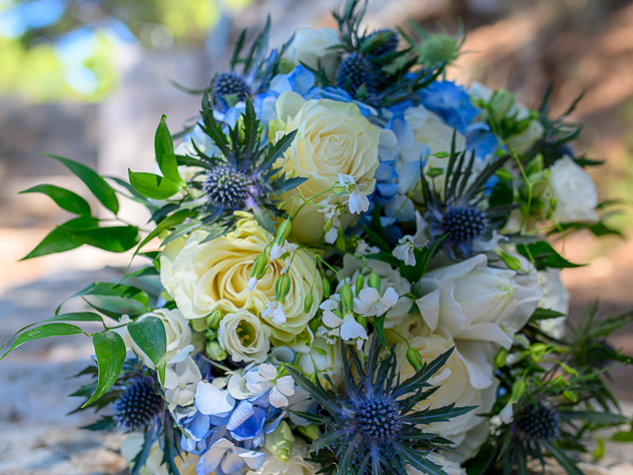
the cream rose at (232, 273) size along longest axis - 77 mm
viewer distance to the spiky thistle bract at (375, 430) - 295 mm
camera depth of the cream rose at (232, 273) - 313 mm
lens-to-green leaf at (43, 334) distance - 282 mm
